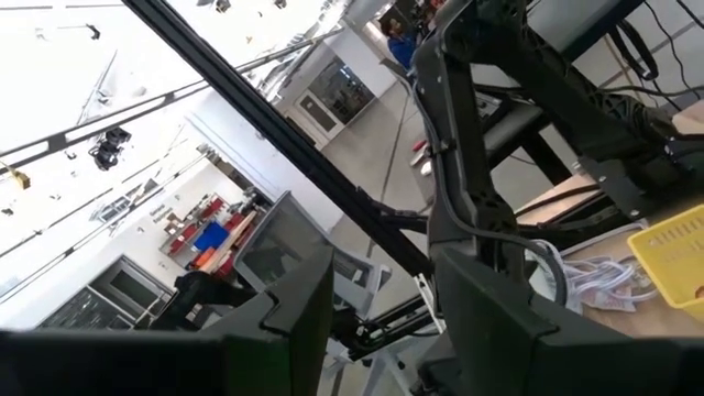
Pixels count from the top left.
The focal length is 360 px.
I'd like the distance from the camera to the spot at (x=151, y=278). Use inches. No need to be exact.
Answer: approximately 190 in
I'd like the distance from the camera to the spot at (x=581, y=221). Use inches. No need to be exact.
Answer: approximately 22 in
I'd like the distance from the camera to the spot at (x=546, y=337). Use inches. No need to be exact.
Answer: approximately 2 in
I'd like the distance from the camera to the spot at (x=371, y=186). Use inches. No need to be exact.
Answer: approximately 180 in
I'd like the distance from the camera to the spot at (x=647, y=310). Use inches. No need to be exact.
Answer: approximately 16 in
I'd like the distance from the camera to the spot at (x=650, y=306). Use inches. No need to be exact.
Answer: approximately 16 in
